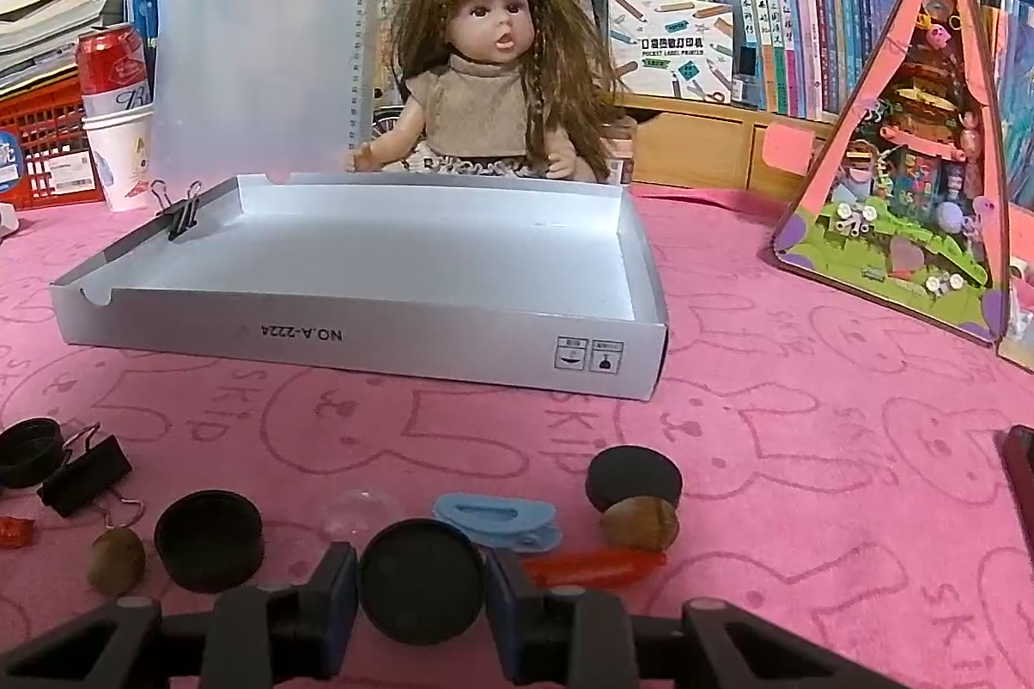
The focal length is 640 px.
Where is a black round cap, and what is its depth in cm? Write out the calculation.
Pixel: (422, 582)
Edge pixels: (421, 518), (421, 646)
Size in the image = 646 - 518 = 128 px
Real size ≈ 2.8 cm
Depth = focal length × real size / size in the image = 640 × 2.8 / 128 = 14.0 cm
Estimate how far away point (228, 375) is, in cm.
27.7
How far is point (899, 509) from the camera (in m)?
0.192
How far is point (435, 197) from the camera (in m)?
0.446
